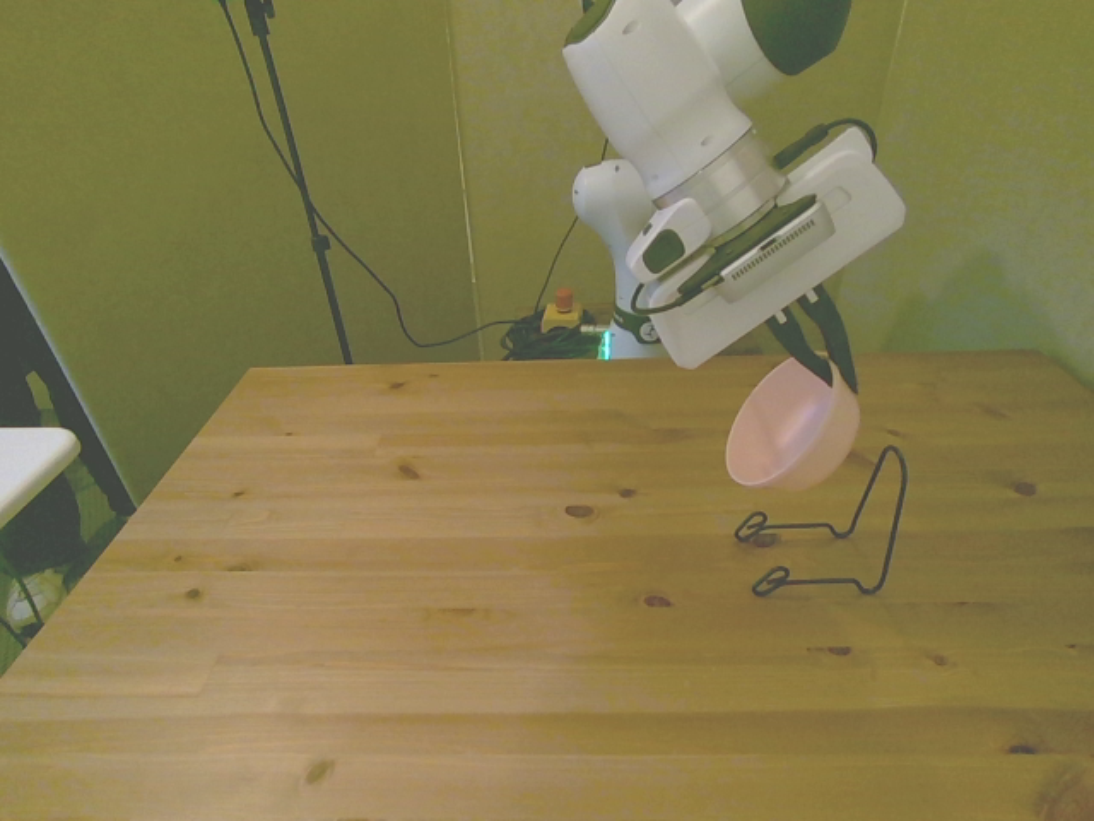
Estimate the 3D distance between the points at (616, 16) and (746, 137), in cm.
11.6
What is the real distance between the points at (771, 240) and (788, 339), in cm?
8.0
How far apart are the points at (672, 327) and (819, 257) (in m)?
0.117
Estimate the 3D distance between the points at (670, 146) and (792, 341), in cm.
17.9
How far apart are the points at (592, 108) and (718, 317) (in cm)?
17.7
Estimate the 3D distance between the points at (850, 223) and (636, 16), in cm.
20.7
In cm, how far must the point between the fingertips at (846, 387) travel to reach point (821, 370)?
3.4
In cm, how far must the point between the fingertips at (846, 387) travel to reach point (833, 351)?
4.0
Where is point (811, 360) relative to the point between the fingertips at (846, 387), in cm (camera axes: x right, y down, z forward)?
-3.6, -2.1, -1.8
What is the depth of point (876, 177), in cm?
47.5
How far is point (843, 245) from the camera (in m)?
0.493
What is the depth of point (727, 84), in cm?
50.0
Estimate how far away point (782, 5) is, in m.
0.455
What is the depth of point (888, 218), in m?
0.484
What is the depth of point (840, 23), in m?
0.470
